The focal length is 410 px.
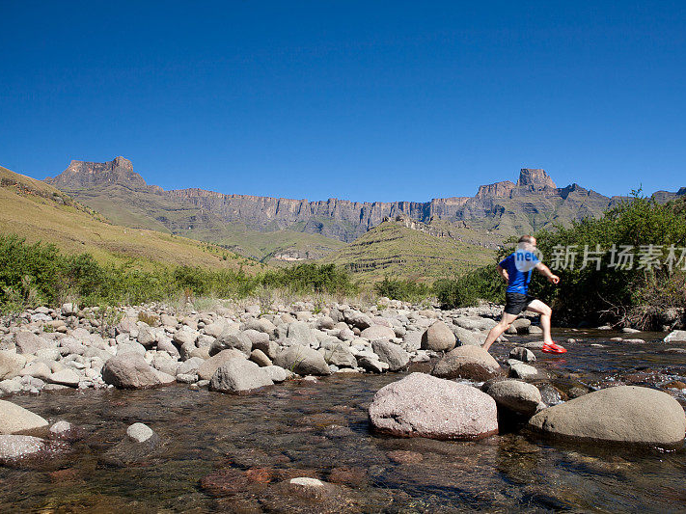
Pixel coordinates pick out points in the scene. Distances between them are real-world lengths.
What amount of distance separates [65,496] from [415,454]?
413 centimetres

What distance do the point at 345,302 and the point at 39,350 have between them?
21007mm

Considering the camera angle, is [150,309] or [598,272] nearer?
[150,309]

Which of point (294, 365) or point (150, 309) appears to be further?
point (150, 309)

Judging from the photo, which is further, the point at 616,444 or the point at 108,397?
the point at 108,397

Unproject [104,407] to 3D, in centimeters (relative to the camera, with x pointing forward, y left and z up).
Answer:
(765, 448, -284)

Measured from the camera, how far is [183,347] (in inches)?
470

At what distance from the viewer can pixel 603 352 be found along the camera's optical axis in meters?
14.0

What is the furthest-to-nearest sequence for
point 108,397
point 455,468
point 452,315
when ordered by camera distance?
point 452,315 > point 108,397 > point 455,468

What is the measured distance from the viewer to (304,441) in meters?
6.13

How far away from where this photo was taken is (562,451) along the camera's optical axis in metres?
5.62

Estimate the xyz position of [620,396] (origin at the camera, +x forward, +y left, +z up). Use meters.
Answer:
(6.22, -4.24, -2.14)

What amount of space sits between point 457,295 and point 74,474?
4008 centimetres

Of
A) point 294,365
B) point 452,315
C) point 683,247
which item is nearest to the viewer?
point 294,365

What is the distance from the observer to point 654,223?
69.7 ft

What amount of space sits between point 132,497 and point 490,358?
8087 mm

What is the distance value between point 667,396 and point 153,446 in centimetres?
759

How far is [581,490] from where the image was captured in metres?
4.46

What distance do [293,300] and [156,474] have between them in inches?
881

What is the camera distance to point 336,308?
2398 cm

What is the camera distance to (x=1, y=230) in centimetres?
6003

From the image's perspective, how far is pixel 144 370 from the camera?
370 inches

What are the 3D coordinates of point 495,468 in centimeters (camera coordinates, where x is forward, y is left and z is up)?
(510, -191, -265)
